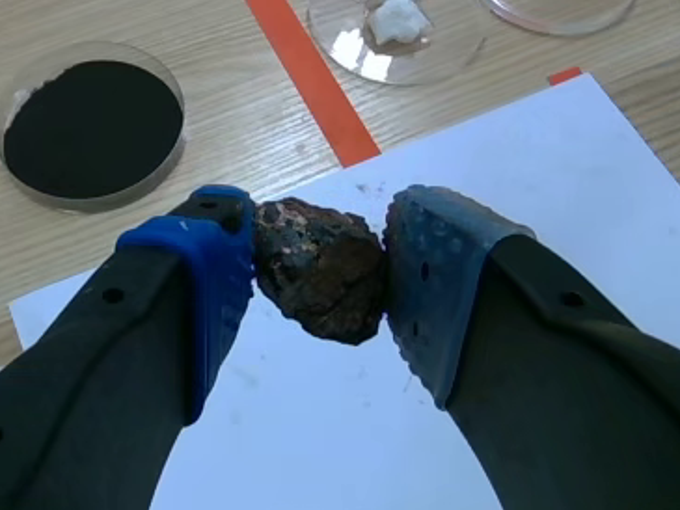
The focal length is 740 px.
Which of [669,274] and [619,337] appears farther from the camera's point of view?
[669,274]

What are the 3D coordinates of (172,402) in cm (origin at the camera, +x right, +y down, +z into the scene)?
(-2.7, 2.4, 11.7)

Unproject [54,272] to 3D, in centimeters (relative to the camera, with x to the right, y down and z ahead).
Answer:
(-12.3, 0.8, 30.5)

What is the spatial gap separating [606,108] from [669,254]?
0.079m

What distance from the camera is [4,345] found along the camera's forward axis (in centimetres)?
29.0

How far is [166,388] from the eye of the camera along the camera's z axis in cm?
11.2

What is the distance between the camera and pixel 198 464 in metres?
0.279

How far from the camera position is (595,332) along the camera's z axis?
3.81 inches

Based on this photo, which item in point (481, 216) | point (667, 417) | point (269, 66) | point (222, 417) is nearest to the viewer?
point (667, 417)

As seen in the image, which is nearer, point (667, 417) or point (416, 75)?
point (667, 417)

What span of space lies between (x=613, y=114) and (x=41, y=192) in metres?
0.274

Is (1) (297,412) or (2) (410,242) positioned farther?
(1) (297,412)

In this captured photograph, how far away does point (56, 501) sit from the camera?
75 mm

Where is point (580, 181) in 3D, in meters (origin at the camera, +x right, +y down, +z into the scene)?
(0.110, -0.034, 0.352)

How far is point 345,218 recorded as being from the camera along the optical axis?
0.147 meters

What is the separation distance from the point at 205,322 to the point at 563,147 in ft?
0.912

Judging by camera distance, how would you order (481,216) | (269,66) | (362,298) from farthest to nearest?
(269,66) → (362,298) → (481,216)

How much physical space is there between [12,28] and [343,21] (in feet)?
0.565

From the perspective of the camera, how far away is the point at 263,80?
35.9 cm

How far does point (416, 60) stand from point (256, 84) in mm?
82

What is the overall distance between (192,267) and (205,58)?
10.68 inches

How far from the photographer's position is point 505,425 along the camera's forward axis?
115 millimetres

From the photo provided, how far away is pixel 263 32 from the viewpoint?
0.372m
